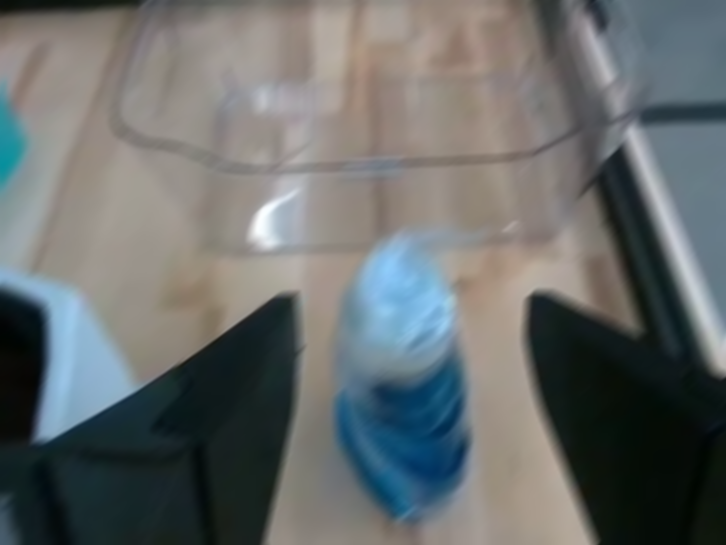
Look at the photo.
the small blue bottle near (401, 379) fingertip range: 48 mm.
